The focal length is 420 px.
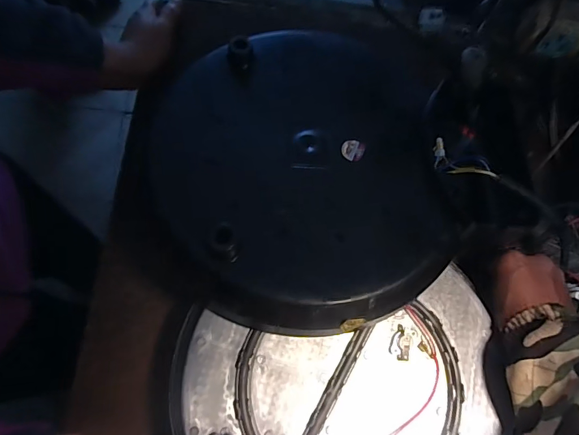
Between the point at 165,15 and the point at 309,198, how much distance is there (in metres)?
0.31

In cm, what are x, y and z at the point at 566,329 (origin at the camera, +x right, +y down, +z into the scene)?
(22.2, 9.0, 33.9)

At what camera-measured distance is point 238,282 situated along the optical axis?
0.35 m

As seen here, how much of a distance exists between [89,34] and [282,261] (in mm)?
311

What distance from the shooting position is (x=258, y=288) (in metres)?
0.35

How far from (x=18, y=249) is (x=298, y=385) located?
0.41 m

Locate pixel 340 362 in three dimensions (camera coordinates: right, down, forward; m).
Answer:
(0.047, 0.135, 0.392)

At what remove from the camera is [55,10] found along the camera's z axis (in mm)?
425

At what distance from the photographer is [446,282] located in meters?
0.42

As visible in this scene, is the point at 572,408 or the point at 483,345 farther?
the point at 483,345

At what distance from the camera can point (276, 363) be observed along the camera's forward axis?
39.0 centimetres

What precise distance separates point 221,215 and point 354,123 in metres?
0.17

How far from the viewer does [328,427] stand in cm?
37.8

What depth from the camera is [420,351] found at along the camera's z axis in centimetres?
40.1

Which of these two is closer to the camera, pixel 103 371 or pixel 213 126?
pixel 213 126

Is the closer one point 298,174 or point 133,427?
point 298,174

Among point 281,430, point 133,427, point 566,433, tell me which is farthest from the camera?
point 133,427

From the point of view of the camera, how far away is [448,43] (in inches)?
21.38

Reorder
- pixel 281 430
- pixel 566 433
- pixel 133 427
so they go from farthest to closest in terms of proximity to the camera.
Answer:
pixel 133 427 > pixel 281 430 > pixel 566 433

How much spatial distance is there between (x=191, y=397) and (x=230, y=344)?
0.187 ft

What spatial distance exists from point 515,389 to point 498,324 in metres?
0.07

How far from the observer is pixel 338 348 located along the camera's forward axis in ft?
1.31

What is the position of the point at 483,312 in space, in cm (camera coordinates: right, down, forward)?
(19.0, 9.3, 41.3)
